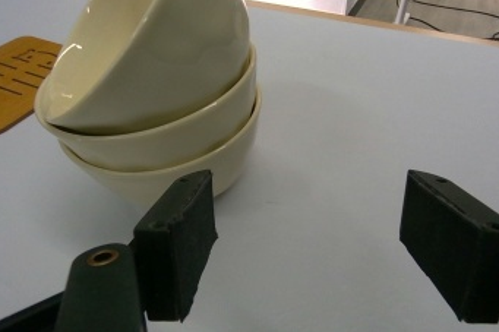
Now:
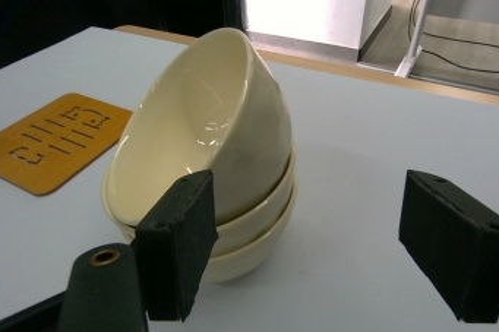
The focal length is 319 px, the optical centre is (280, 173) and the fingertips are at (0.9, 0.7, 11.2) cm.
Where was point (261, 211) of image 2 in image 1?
[211, 111]
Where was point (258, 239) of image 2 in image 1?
[214, 150]
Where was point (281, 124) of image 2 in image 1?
[237, 16]
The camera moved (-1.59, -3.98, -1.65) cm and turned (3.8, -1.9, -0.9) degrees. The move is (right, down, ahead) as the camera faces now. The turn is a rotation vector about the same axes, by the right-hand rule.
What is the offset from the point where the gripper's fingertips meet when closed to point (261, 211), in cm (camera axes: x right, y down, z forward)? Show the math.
Match in image 1: (211, 111)
Lens distortion: small
With the camera's turn undone = (211, 111) rotated by (-3.8, 1.9, 0.9) degrees = (223, 132)
Shift in y = 132 − 211 = -79 px
Pixels from centre = 132 − 173 = -41 px
Depth = (focal length × move down − pixels from centre × move ahead) / shift = (319 × (-3.98) − (-41) × (-1.65)) / (-79) = (-1269.62 − 67.65) / (-79) = -1337.27 / (-79) = 16.9 cm
Right of the camera = (x − centre x) × depth / focal length = (261 − 280) × 16.9 / 319 = -1.0 cm
Down from the camera = (y − centre y) × depth / focal length = (211 − 173) × 16.9 / 319 = 2.0 cm
From the fingertips = (right, down, depth) − fingertips = (-1.0, 2.0, 16.9) − (0.9, 0.7, 11.2) = (-1.9, 1.3, 5.7) cm
Would the fingertips close on that exact spot? no
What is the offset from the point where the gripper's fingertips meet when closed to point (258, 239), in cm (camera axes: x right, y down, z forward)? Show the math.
Match in image 1: (214, 150)
Lens distortion: small
With the camera's turn undone = (214, 150) rotated by (-3.8, 1.9, 0.9) degrees = (225, 170)
Shift in y = 170 − 239 = -69 px
Pixels from centre = 170 − 173 = -3 px
Depth = (focal length × move down − pixels from centre × move ahead) / shift = (319 × (-3.98) − (-3) × (-1.65)) / (-69) = (-1269.62 − 4.95) / (-69) = -1274.57 / (-69) = 18.5 cm
Right of the camera = (x − centre x) × depth / focal length = (258 − 280) × 18.5 / 319 = -1.3 cm
Down from the camera = (y − centre y) × depth / focal length = (239 − 173) × 18.5 / 319 = 3.8 cm
From the fingertips = (right, down, depth) − fingertips = (-1.3, 3.8, 18.5) − (0.9, 0.7, 11.2) = (-2.2, 3.1, 7.3) cm
Would the fingertips close on that exact spot? no
